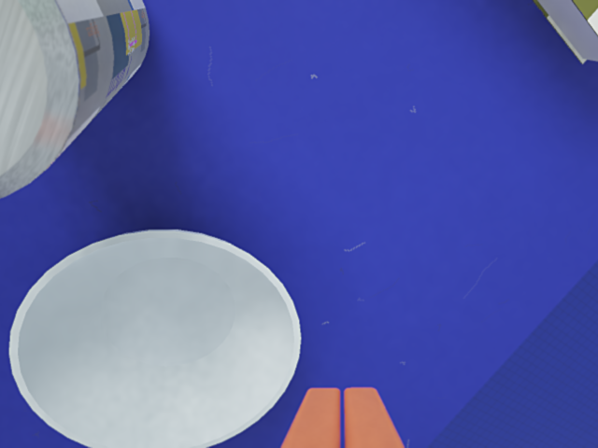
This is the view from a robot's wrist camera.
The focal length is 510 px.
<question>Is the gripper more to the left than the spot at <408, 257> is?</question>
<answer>yes</answer>
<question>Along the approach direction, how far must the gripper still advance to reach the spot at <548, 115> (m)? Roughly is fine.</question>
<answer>0.16 meters from the fingertips.</answer>
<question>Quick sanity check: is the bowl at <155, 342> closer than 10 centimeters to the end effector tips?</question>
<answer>no</answer>
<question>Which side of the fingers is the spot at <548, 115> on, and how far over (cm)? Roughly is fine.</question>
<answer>My estimate is 11 centimeters to the right.</answer>
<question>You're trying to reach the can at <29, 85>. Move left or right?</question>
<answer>Left for the can at <29, 85>.</answer>
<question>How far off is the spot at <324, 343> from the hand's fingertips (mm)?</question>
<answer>About 173 millimeters from the spot at <324, 343>.</answer>
